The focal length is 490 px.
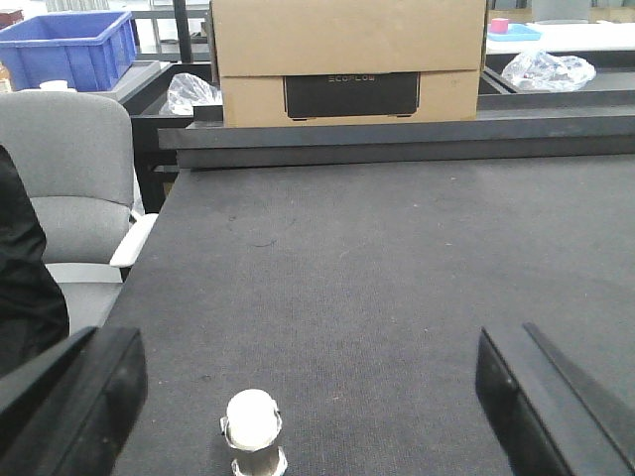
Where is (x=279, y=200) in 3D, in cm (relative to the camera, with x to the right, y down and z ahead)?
(-4.5, -2.6, 81.6)

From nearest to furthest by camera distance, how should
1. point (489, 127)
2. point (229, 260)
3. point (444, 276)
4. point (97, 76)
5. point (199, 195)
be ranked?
point (444, 276)
point (229, 260)
point (199, 195)
point (489, 127)
point (97, 76)

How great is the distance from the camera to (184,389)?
0.47m

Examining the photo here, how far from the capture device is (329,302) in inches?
22.76

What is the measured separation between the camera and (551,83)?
1.64 metres

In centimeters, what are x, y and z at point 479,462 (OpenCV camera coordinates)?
(13.9, 19.8, 39.6)

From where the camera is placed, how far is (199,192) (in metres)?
0.86

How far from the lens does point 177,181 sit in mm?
906

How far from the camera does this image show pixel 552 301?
569 millimetres

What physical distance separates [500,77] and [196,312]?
55.17 inches

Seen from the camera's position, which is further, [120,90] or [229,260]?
[120,90]

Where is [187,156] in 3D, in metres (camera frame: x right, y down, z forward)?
(-0.223, -0.113, 0.917)

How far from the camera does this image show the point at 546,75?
1.69m

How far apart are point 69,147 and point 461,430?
1.05m

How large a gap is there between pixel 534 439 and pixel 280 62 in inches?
33.40

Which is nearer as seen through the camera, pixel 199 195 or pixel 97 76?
pixel 199 195

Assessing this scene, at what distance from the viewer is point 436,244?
0.68m

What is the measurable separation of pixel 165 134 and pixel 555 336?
69.7 centimetres

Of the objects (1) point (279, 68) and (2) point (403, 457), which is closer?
(2) point (403, 457)

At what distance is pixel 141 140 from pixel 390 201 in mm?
842

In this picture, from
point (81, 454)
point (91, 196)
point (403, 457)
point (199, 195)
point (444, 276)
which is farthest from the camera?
point (91, 196)

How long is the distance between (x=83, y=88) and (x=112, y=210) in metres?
0.55

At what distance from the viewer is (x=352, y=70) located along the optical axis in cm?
87.4
